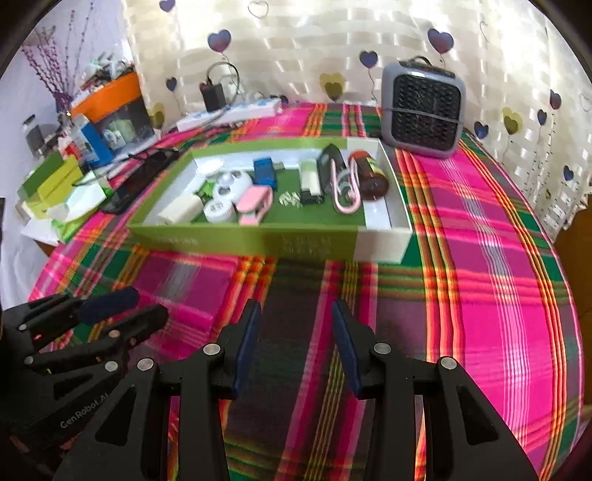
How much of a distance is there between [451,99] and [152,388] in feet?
1.18

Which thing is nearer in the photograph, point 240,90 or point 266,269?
point 266,269

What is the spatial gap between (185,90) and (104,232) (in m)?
0.48

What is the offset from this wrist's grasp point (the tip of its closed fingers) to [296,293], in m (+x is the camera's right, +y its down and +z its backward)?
(0.000, -0.005, -0.024)

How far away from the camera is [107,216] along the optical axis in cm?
25.7

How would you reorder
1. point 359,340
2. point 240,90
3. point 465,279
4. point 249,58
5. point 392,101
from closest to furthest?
point 359,340 → point 465,279 → point 392,101 → point 249,58 → point 240,90

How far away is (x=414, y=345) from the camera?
4.69 inches

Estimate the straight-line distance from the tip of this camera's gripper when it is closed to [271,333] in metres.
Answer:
0.03

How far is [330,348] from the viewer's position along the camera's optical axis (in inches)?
5.00

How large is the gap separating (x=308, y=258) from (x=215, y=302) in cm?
7.6

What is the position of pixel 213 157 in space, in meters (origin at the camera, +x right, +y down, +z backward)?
(-0.106, -0.118, -0.266)

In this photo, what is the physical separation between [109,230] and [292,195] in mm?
251

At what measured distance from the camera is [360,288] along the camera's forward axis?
5.93 inches

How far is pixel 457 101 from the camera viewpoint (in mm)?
184

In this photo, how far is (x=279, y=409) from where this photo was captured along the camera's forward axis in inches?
4.13

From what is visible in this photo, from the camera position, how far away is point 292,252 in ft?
0.54

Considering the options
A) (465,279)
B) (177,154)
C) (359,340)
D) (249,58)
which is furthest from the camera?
(249,58)

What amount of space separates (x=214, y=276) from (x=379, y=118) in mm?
421

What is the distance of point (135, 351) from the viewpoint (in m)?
0.13

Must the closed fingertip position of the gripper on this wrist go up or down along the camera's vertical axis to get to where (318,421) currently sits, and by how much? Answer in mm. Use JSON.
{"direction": "down", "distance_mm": 59}

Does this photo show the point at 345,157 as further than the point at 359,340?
Yes

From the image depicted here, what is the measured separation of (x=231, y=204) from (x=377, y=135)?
0.25 metres

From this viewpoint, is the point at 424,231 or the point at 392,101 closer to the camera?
the point at 424,231

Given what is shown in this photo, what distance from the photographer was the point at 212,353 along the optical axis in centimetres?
7.3

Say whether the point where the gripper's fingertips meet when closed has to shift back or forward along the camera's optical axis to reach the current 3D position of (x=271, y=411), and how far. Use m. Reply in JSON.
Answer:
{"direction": "back", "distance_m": 0.025}

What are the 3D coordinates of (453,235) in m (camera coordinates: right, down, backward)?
(0.144, -0.011, -0.170)

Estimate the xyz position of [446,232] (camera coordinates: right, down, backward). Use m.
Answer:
(0.137, -0.014, -0.173)
